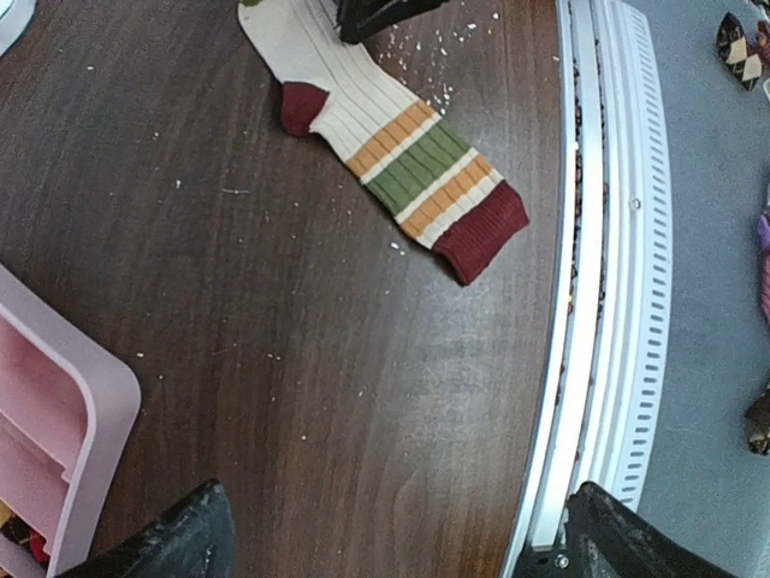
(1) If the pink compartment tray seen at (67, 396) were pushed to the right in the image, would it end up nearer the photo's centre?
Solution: yes
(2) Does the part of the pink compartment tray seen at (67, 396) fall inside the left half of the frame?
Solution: yes
